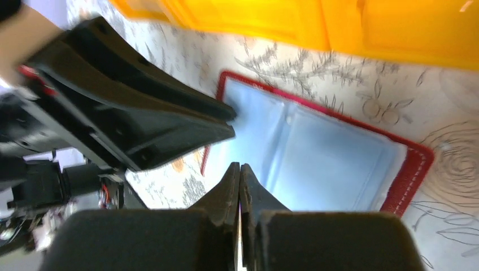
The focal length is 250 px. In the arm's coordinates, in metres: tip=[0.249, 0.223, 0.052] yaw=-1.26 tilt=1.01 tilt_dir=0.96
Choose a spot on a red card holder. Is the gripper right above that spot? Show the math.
Red card holder: pixel (419, 155)
Going straight down, the gripper lands at: (281, 157)
Error right in the image ~ 0.083 m
Error up in the image ~ 0.013 m
Image right, in the arm's axes = (cos(yaw), sin(yaw)) = (cos(-1.26), sin(-1.26)) = (0.306, -0.952)
Image up, in the arm's axes = (-sin(yaw), cos(yaw)) = (0.952, 0.306)
Move = error right * image right + error up * image up = 0.083 * (0.306, -0.952) + 0.013 * (0.952, 0.306) = (0.038, -0.075) m
New position = tip + move = (0.249, 0.223) + (0.038, -0.075) = (0.287, 0.148) m
Length of the move = sqrt(0.038**2 + (-0.075)**2) = 0.084 m
Lined up (within 0.02 m)? 0.084 >= 0.02, so no
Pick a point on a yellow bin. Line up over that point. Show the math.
Yellow bin: pixel (419, 31)
Going straight down, the gripper lands at: (281, 157)
Error right in the image ~ 0.085 m
Error up in the image ~ 0.063 m
Image right, in the arm's axes = (cos(yaw), sin(yaw)) = (cos(-1.26), sin(-1.26)) = (0.306, -0.952)
Image up, in the arm's axes = (-sin(yaw), cos(yaw)) = (0.952, 0.306)
Move = error right * image right + error up * image up = 0.085 * (0.306, -0.952) + 0.063 * (0.952, 0.306) = (0.086, -0.062) m
New position = tip + move = (0.249, 0.223) + (0.086, -0.062) = (0.335, 0.161) m
Length of the move = sqrt(0.086**2 + (-0.062)**2) = 0.106 m
Lined up before moving (within 0.02 m)? 0.106 >= 0.02, so no
